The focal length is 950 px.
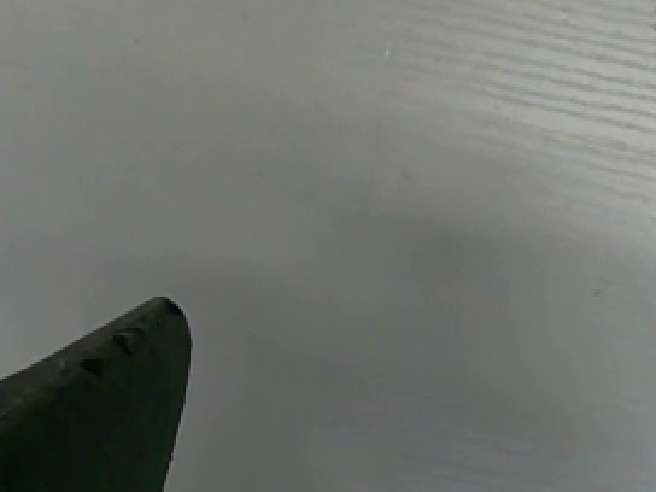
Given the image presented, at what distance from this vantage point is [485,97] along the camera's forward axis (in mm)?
260

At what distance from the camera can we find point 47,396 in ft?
0.356

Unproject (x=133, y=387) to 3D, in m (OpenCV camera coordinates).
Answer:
(-0.025, 0.018, 0.132)

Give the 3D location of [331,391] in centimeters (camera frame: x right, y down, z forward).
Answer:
(0.2, 4.1, 27.8)

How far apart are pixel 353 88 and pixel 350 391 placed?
86 mm

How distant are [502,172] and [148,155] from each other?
10.1 cm

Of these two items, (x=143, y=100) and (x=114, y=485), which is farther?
(x=143, y=100)

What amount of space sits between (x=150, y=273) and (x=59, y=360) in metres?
0.163

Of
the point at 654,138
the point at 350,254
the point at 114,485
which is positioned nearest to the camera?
the point at 114,485

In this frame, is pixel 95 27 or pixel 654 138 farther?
pixel 95 27

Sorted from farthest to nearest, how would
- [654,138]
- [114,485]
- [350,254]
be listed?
[350,254] → [654,138] → [114,485]

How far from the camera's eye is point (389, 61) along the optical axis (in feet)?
0.868

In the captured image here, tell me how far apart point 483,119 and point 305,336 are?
0.080 m

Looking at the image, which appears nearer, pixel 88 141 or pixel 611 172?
pixel 611 172

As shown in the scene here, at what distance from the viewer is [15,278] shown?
0.292 metres

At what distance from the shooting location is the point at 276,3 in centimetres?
26.9

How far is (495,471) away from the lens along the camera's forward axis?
271 millimetres

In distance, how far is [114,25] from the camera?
27.9 centimetres

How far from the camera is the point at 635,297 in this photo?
258mm

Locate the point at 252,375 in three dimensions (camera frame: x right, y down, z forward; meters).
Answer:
(-0.021, 0.036, 0.281)

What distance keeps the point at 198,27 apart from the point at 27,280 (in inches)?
3.47

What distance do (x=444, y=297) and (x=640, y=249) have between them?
5.7 centimetres

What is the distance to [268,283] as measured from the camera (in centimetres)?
27.8
